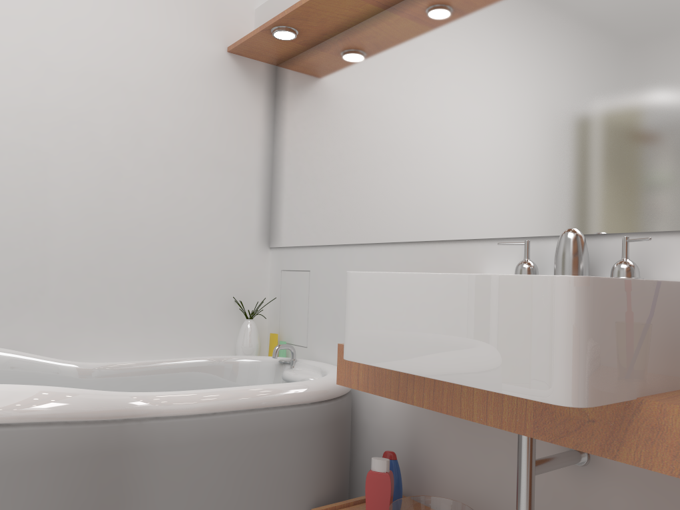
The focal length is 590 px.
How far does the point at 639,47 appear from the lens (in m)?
1.45

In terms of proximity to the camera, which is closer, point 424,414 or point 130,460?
point 130,460

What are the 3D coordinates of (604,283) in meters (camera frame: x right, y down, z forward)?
(0.45, 0.05, 1.01)

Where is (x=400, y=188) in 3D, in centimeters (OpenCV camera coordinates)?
(22, -24, 212)

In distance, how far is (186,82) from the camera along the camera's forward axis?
259 centimetres

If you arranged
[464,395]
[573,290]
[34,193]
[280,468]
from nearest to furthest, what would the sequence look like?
[573,290] < [464,395] < [280,468] < [34,193]

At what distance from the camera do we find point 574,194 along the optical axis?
61.8 inches

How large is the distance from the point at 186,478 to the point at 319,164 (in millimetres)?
1389

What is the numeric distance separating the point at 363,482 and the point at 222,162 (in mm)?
1496

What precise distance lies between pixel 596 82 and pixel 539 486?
1091 millimetres

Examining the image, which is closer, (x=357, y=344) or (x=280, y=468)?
(x=357, y=344)

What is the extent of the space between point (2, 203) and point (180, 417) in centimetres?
114

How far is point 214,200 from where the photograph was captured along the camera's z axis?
8.74ft

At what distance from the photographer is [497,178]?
1775 millimetres

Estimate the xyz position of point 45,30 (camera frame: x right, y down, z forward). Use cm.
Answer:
(-112, -85, 225)

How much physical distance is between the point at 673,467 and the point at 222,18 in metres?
2.48

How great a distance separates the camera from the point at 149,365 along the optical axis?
7.33 ft

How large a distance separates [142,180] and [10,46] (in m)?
0.67

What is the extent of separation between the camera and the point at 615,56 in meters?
1.50

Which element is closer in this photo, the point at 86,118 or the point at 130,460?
the point at 130,460

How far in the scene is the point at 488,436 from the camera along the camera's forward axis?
1.76 meters

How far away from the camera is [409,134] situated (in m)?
2.09

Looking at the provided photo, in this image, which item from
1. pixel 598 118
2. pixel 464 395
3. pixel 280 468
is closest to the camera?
pixel 464 395
